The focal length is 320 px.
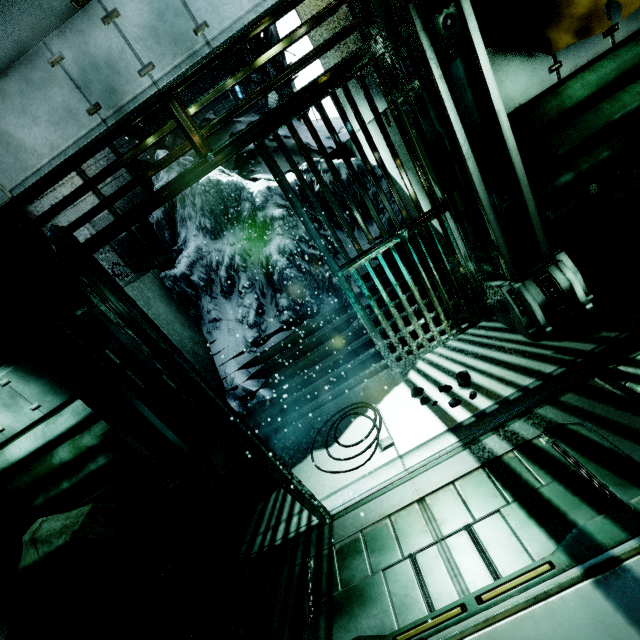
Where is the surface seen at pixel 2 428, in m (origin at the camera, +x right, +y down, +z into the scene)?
(-3.49, 1.19, 3.52)

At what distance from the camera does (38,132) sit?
8.55 ft

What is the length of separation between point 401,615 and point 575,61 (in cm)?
465

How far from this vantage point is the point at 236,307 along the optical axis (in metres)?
4.94

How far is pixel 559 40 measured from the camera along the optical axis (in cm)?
272

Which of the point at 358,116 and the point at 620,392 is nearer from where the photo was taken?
the point at 620,392

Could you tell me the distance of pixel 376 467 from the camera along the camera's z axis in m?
3.05

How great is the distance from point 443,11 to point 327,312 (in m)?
3.26

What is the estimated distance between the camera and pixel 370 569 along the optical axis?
237 cm

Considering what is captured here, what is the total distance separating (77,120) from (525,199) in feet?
12.9

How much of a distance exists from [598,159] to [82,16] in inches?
188

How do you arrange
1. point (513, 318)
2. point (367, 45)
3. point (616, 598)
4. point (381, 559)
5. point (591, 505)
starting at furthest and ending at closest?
point (513, 318)
point (367, 45)
point (381, 559)
point (591, 505)
point (616, 598)

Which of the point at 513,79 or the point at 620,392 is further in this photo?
the point at 513,79

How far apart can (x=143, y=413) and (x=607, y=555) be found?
3.76m

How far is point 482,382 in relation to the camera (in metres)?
3.18

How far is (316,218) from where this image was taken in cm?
463

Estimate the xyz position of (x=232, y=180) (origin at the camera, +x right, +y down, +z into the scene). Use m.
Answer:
(-1.24, -1.97, 4.52)

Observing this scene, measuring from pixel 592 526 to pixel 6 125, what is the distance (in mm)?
5020

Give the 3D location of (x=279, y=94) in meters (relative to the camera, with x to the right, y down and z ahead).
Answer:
(-1.14, -6.33, 8.98)

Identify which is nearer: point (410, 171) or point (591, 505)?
point (591, 505)

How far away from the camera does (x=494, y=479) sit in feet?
7.88

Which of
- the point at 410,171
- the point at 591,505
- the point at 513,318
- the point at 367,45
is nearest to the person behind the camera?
the point at 591,505

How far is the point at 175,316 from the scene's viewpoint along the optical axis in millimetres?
4605
